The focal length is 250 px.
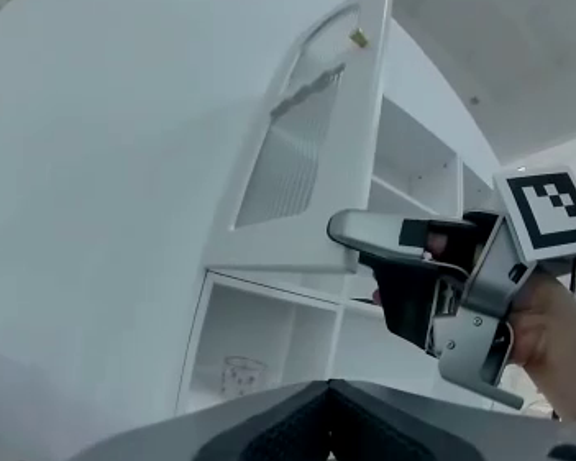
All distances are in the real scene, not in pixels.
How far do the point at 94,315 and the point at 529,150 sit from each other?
6.228m

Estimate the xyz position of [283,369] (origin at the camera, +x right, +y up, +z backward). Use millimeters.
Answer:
(-21, -387, -628)

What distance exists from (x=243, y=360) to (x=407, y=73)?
5.278 ft

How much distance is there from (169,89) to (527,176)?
67.3 cm

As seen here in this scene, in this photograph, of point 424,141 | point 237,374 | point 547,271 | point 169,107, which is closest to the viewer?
point 547,271

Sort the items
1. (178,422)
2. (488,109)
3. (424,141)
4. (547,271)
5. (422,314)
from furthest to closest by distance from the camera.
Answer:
(488,109)
(424,141)
(422,314)
(547,271)
(178,422)

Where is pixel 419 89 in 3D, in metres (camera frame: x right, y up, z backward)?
(0.730, 0.837, -1.220)

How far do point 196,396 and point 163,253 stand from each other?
28.2cm

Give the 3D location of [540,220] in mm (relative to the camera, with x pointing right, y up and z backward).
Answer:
(147, 9, -102)

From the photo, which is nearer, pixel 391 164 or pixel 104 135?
pixel 104 135

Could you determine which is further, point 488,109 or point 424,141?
point 488,109

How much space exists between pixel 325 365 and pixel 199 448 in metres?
0.470

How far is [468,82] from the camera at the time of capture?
347.3 cm

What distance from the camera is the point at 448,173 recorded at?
2.621ft

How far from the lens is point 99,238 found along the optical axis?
0.419m

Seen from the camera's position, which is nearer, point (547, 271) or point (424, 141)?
point (547, 271)

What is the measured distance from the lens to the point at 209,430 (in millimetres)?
61

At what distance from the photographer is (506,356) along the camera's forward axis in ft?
0.348

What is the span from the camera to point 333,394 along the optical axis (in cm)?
8.9

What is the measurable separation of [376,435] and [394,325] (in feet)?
0.469

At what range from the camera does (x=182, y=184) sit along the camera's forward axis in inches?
18.94

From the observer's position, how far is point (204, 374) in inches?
20.07

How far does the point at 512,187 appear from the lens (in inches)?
4.64
